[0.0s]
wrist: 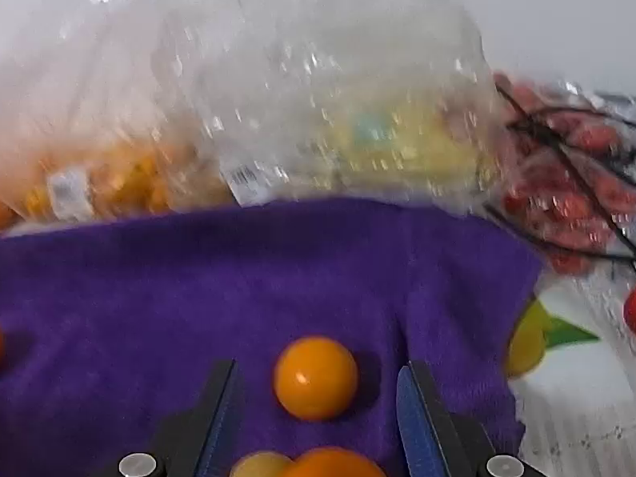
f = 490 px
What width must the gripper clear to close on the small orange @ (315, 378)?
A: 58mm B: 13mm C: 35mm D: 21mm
C: 35mm
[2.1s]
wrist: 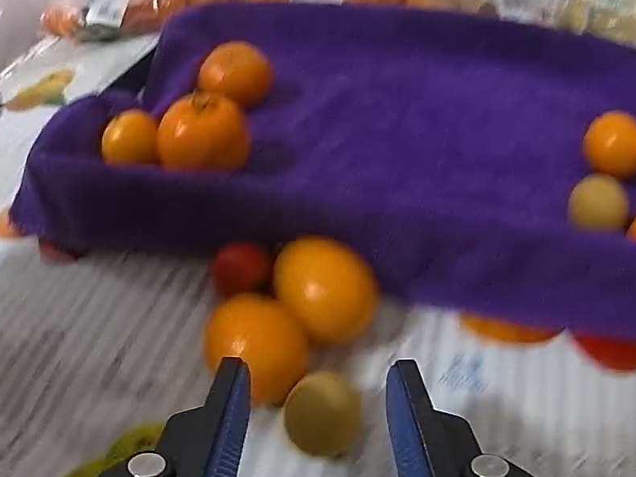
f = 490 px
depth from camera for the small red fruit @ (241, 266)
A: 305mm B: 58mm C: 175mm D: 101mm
C: 175mm
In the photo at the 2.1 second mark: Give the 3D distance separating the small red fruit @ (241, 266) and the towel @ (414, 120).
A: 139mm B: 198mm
A: 139mm
